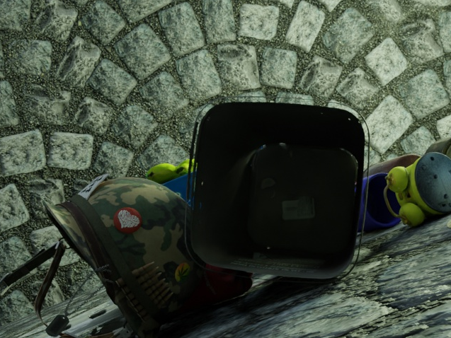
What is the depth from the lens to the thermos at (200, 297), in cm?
91.6
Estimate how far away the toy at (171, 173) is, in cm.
116.0
